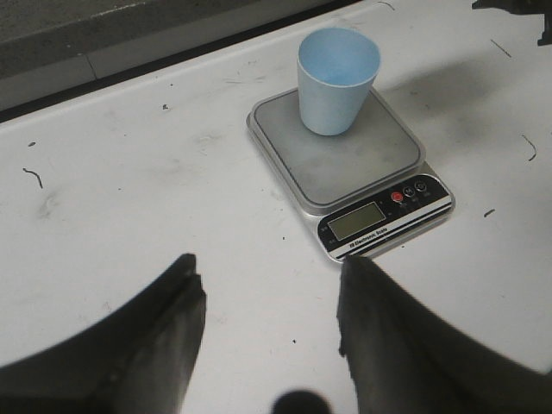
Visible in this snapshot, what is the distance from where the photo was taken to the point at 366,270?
0.108m

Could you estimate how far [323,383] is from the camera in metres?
0.348

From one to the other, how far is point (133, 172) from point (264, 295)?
0.191 metres

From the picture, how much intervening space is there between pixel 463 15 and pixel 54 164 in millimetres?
566

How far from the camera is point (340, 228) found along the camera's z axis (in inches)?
15.64

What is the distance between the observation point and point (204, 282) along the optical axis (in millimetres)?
387

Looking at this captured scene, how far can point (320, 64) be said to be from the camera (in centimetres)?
41.9

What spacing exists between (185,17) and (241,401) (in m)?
0.398

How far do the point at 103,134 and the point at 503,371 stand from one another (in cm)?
47.3

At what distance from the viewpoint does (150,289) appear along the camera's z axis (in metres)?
0.098

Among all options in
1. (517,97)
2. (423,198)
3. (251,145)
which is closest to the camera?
(423,198)

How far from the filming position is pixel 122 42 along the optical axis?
47.7 cm

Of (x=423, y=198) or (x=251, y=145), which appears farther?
(x=251, y=145)

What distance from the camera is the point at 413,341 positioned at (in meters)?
0.078

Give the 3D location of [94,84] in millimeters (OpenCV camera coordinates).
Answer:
(-218, -124, 511)

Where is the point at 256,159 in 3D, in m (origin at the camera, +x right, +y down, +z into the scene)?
(-0.022, -0.030, 0.462)

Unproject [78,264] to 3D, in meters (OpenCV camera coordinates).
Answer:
(-0.183, 0.071, 0.393)

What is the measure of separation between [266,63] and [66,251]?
31.8cm

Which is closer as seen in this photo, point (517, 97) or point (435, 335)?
point (435, 335)

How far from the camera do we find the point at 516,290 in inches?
15.53

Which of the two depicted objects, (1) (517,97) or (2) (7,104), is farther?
(1) (517,97)

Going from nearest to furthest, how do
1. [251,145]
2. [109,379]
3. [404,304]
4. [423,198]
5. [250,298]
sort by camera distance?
[109,379]
[404,304]
[250,298]
[423,198]
[251,145]

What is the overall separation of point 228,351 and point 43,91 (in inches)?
14.04
